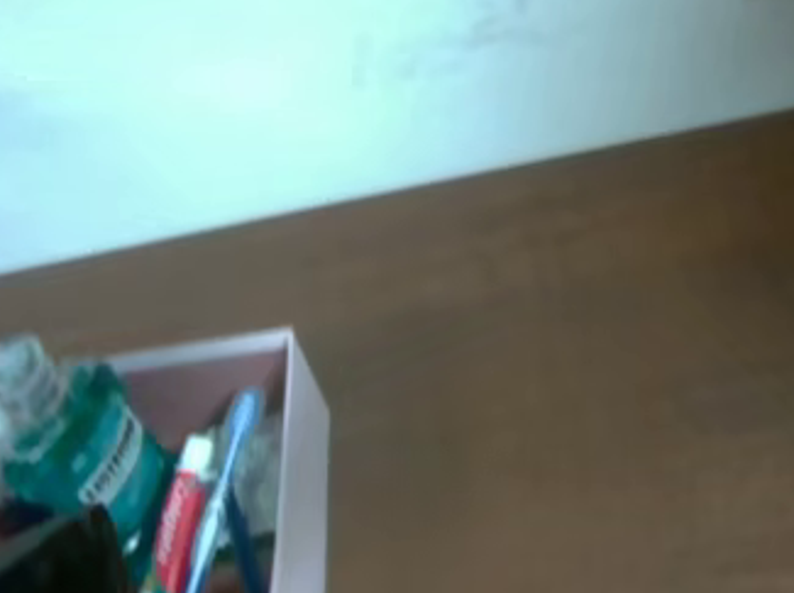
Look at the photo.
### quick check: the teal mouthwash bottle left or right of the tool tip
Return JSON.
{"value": "left"}

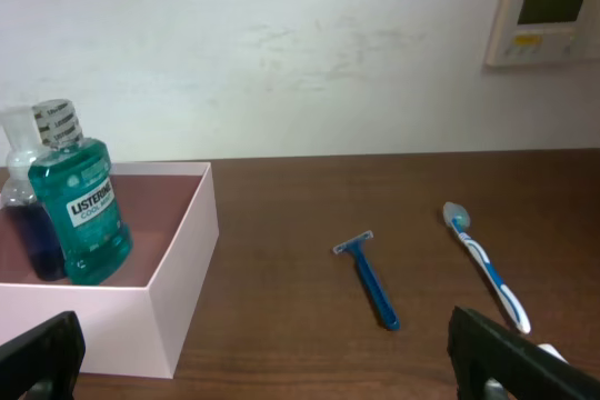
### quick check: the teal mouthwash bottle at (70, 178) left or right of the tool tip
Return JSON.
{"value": "left"}

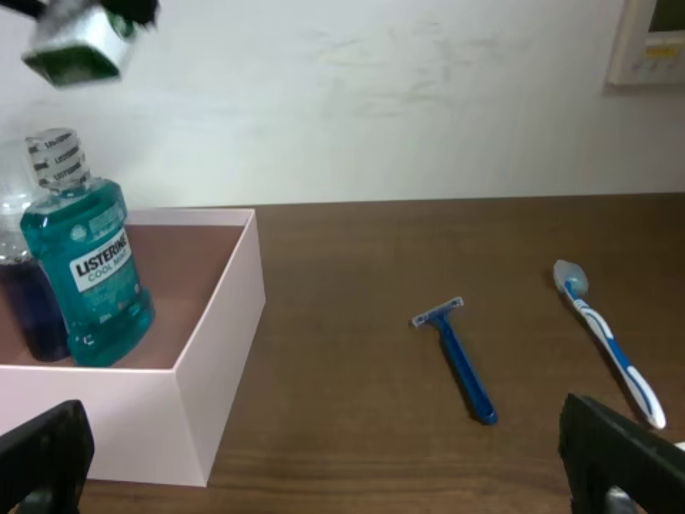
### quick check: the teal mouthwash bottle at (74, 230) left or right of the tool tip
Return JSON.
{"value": "left"}

